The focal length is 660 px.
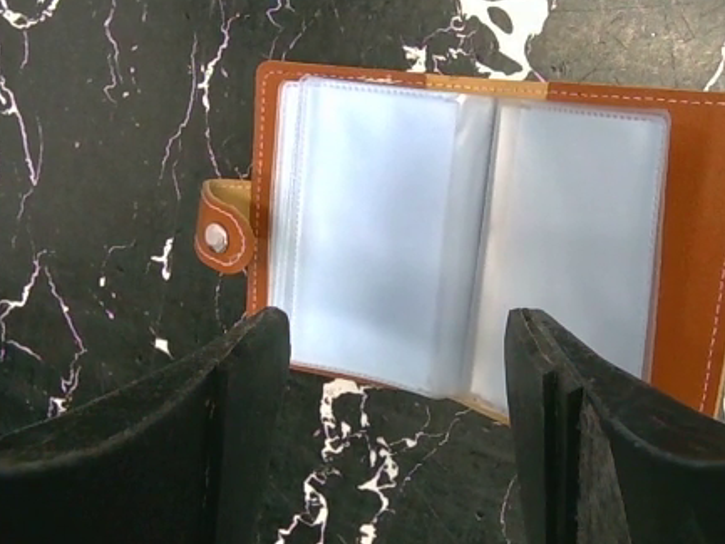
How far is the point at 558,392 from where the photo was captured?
95 mm

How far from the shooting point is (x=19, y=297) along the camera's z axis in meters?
0.282

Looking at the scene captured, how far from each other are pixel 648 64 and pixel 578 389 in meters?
0.126

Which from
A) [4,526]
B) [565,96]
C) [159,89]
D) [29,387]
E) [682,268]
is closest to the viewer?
[4,526]

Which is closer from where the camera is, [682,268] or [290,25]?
[682,268]

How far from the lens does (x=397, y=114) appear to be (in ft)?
0.642

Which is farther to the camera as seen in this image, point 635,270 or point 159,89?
point 159,89

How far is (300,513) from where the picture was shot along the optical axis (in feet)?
0.837

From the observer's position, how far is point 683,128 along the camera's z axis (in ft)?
0.475

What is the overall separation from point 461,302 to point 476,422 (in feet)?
0.152

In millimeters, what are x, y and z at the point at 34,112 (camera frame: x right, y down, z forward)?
(-123, -60, 259)

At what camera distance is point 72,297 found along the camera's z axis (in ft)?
0.891

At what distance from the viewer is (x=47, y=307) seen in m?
0.277

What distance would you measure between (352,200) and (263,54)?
0.060 meters

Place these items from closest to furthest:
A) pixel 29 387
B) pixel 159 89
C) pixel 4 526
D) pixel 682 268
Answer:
pixel 4 526, pixel 682 268, pixel 159 89, pixel 29 387

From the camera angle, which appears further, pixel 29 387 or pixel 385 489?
pixel 29 387

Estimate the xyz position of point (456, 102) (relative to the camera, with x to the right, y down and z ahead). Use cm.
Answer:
(2.8, -4.9, 18.9)

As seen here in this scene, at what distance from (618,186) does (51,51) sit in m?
0.209

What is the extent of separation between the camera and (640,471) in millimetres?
62

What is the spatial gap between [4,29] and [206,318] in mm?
133

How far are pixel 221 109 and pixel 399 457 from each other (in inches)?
5.36

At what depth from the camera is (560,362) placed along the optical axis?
0.339 feet

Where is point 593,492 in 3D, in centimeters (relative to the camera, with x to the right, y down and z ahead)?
(2.8, 2.7, 7.8)
